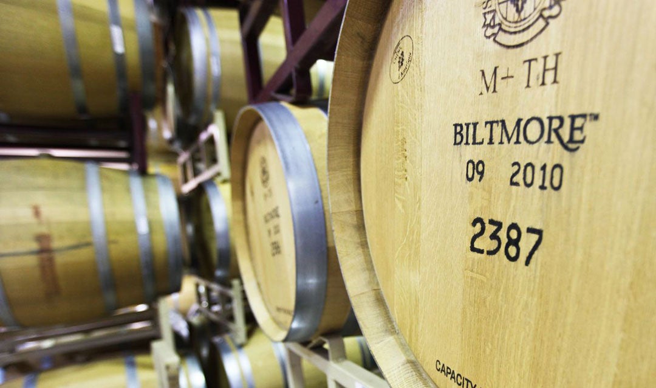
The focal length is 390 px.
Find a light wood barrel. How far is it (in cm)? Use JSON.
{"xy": [285, 222], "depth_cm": 94.8}
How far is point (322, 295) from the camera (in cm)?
88.9
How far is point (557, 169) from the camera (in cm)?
42.7
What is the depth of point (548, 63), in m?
0.42
